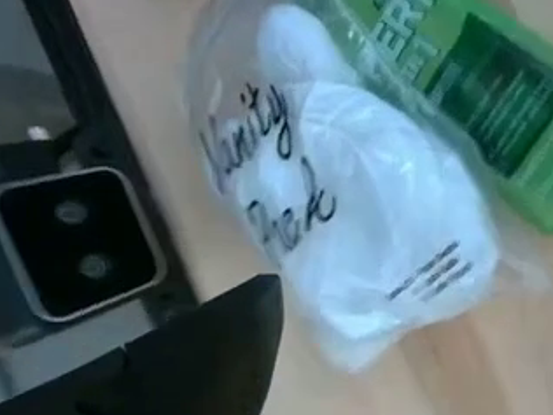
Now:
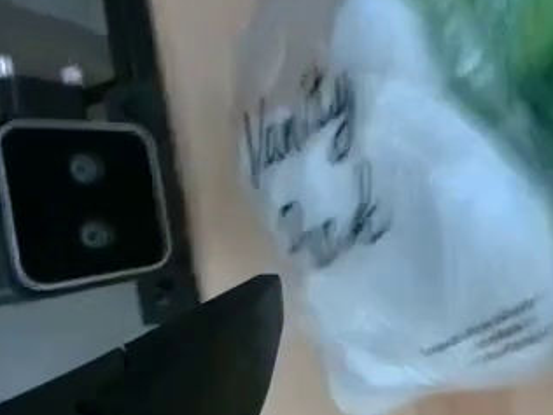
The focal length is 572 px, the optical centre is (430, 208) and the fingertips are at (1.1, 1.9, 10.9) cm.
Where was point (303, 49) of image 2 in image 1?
[236, 70]
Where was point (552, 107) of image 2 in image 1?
[464, 85]
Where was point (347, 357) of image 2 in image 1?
[328, 320]
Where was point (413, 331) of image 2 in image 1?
[374, 284]
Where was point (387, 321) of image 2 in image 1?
[352, 282]
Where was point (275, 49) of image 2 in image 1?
[213, 73]
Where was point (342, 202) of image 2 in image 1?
[295, 192]
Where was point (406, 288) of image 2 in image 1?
[361, 251]
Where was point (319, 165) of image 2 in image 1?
[270, 165]
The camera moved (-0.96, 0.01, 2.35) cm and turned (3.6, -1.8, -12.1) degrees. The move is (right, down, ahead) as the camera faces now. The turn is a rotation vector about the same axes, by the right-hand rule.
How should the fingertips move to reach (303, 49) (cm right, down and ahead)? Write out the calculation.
In image 1: (236, 70)
Lens distortion: small
Corrected for the turn = (236, 70) rotated by (-3.6, 1.8, 12.1) degrees = (287, 74)
Parallax in y = 74 - 49 = 25 px
Pixels from centre = 74 - 208 = -134 px
Depth = (focal length * move down - pixels from centre * move ahead) / parallax = (572 * 0.01 - (-134) * 2.35) / 25 = (5.72 - (-314.9)) / 25 = 320.62 / 25 = 12.8 cm
Right of the camera = (x - centre x) * depth / focal length = (303 - 430) * 12.8 / 572 = -2.8 cm
Down from the camera = (y - centre y) * depth / focal length = (49 - 208) * 12.8 / 572 = -3.6 cm
Offset = (right, down, depth) - fingertips = (-2.8, -3.6, 12.8) - (1.1, 1.9, 10.9) = (-3.9, -5.5, 1.9) cm
Between the fingers? no
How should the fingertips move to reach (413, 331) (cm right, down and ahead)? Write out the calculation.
In image 1: (374, 284)
Lens distortion: small
Corrected for the turn = (374, 284) rotated by (-3.6, 1.8, 12.1) degrees = (373, 309)
Parallax in x = 373 - 413 = -40 px
Pixels from centre = 373 - 430 = -57 px
Depth = (focal length * move right - pixels from centre * move ahead) / parallax = (572 * (-0.96) - (-57) * 2.35) / (-40) = (-549.12 - (-133.95)) / (-40) = -415.17 / (-40) = 10.4 cm
Right of the camera = (x - centre x) * depth / focal length = (413 - 430) * 10.4 / 572 = -0.3 cm
Down from the camera = (y - centre y) * depth / focal length = (331 - 208) * 10.4 / 572 = 2.2 cm
Offset = (right, down, depth) - fingertips = (-0.3, 2.2, 10.4) - (1.1, 1.9, 10.9) = (-1.4, 0.3, -0.5) cm
Between the fingers? yes
